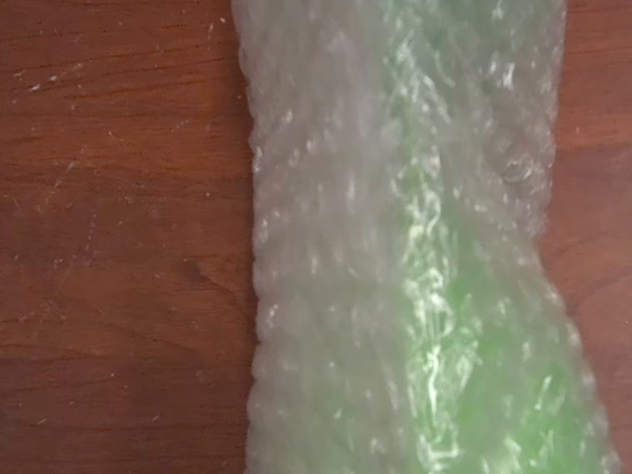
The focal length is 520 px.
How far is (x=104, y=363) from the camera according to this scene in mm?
202

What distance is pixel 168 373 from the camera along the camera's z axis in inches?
7.60

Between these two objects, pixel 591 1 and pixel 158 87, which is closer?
pixel 591 1

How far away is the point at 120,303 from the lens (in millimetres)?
203

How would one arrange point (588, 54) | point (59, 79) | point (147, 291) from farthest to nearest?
point (59, 79) > point (147, 291) > point (588, 54)

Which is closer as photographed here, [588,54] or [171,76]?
[588,54]

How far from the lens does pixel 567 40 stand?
164mm

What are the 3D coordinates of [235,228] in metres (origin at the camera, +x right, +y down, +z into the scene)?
(-0.025, -0.001, 0.192)

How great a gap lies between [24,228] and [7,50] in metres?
0.063

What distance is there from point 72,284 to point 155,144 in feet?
0.184

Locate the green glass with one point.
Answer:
[447, 249]

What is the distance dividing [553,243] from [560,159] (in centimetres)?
2.5

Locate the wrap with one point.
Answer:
[303, 249]

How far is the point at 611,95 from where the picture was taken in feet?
0.514

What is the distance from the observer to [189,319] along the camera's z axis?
193mm

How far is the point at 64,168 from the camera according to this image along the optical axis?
21.9 centimetres

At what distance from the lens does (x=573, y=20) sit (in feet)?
0.539

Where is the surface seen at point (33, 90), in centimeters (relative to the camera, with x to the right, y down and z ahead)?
(-10.0, -4.8, 22.9)
